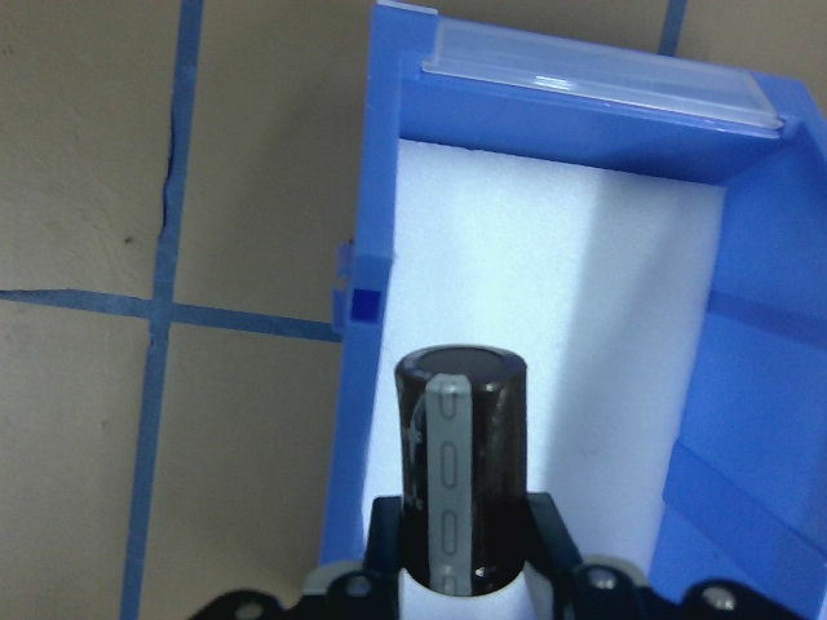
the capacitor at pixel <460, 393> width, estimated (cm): 2.9
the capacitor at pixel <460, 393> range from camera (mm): 129
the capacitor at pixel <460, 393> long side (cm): 5.8
